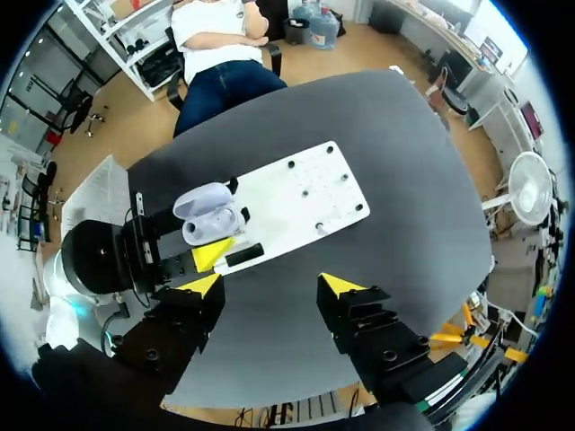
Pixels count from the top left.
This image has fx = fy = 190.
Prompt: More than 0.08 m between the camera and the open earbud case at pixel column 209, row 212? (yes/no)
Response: yes

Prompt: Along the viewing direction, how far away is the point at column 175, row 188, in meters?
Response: 0.363 m

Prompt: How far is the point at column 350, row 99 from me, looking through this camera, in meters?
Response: 0.370 m

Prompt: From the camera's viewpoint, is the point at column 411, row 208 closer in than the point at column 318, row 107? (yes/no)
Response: yes

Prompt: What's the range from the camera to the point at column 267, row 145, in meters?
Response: 0.361 m

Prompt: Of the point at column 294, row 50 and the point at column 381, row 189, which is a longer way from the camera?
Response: the point at column 294, row 50

